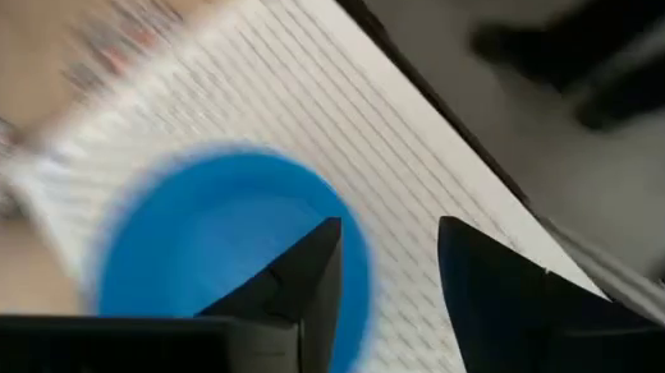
Prompt: Can you tell how far the bright blue mini bowl located at [215, 243] is from the camera (centimetres)? Use a full sentence.
Response: The distance between the lens and the bright blue mini bowl located at [215, 243] is 21.6 centimeters.

Prompt: Gripper-frame vertical error to the bright blue mini bowl located at [215, 243] (centimetres)? Use a full sentence.
Response: Relative to where the jaws point in the wrist view, the bright blue mini bowl located at [215, 243] is 5.7 centimeters down.

Prompt: I need to line up with the bright blue mini bowl located at [215, 243]. How far sideways (centimetres)? Use a full sentence.
Response: I need to move sideways to line up with the bright blue mini bowl located at [215, 243], and the move is 7.5 centimeters to the left.

